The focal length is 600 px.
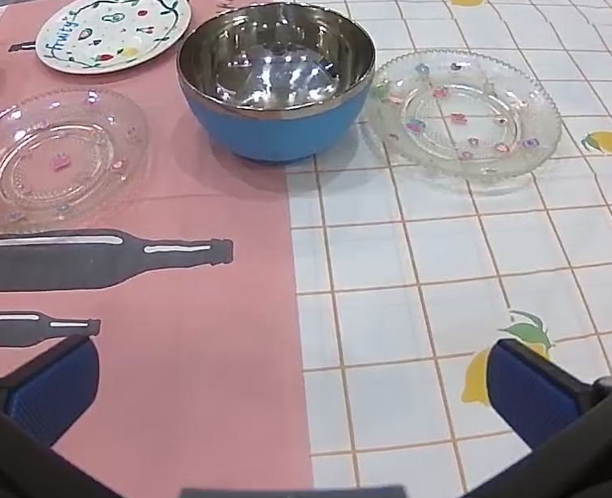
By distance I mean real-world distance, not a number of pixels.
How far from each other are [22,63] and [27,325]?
10.88 inches

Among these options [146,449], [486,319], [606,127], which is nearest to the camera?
[146,449]

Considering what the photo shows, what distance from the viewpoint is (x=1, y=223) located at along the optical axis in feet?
1.146

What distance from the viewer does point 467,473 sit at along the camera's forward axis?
25.6 cm

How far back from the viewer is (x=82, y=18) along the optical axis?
500 mm

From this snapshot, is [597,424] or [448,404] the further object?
[448,404]

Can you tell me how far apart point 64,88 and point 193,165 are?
15.3cm

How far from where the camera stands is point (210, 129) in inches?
13.80

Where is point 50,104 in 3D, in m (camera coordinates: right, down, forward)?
(-0.195, -0.107, 0.421)

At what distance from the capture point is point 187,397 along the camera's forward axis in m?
0.283

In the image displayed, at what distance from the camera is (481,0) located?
1.732 ft

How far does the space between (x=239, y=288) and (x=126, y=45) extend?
0.266 meters

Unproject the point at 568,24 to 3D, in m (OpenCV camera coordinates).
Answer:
(0.250, -0.207, 0.503)

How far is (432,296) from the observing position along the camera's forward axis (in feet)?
1.049

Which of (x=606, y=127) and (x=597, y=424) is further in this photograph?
(x=606, y=127)

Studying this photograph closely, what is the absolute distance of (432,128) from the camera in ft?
1.308

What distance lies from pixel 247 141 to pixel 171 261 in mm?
81

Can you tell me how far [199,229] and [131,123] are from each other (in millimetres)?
110

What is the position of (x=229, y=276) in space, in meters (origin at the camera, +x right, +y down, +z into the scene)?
(-0.042, 0.015, 0.328)

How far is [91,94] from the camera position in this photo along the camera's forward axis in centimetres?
41.9

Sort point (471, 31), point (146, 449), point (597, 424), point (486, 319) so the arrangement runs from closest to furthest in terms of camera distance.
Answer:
1. point (597, 424)
2. point (146, 449)
3. point (486, 319)
4. point (471, 31)

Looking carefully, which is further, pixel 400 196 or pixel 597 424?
pixel 400 196

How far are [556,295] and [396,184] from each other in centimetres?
12.0
